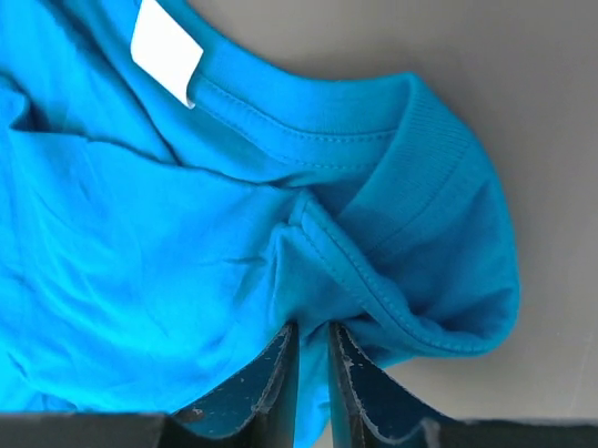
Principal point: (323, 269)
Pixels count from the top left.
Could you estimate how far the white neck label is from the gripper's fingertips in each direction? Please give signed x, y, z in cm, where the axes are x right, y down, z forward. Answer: (-4.8, -9.2, -0.8)
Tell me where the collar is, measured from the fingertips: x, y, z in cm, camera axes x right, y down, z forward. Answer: (2.8, -4.8, -3.1)
